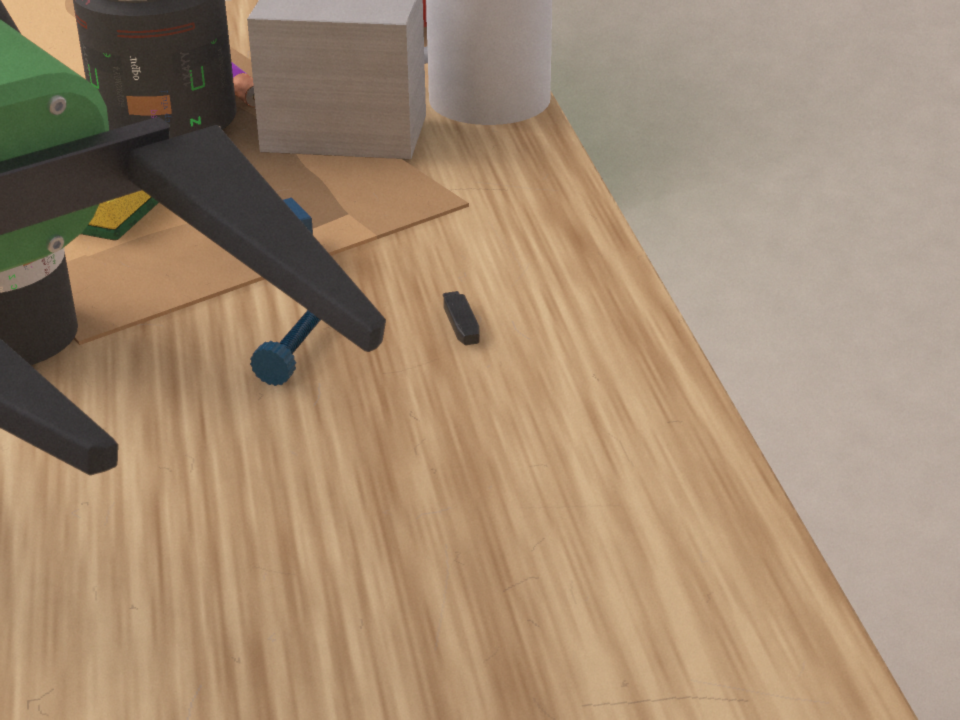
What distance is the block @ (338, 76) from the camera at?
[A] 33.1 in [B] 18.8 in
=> A
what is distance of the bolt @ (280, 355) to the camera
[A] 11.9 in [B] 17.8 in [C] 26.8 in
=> C
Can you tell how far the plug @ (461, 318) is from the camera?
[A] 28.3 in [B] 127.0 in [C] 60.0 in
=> A
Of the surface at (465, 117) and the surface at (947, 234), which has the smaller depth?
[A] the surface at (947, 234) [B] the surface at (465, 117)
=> B
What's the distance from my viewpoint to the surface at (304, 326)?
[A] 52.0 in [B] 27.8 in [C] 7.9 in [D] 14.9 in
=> B
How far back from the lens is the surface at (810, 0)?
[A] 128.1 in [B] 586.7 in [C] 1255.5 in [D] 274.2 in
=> A
